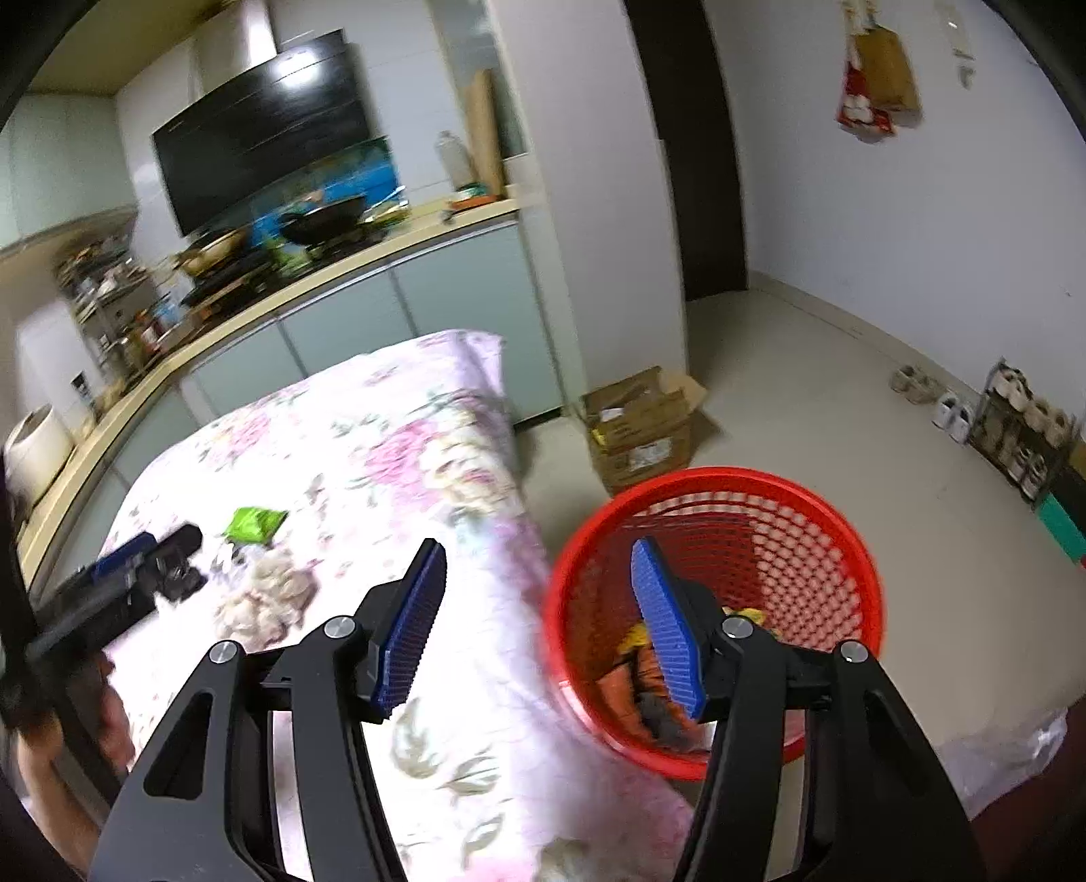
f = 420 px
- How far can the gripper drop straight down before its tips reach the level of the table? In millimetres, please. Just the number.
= 90
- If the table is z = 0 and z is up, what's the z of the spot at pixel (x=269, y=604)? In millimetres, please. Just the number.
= 20
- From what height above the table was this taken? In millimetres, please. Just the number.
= 198
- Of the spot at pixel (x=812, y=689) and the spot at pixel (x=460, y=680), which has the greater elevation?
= spot at pixel (x=812, y=689)
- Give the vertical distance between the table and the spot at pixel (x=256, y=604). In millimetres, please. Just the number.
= 21
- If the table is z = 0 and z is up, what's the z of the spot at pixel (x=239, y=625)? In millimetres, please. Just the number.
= 19
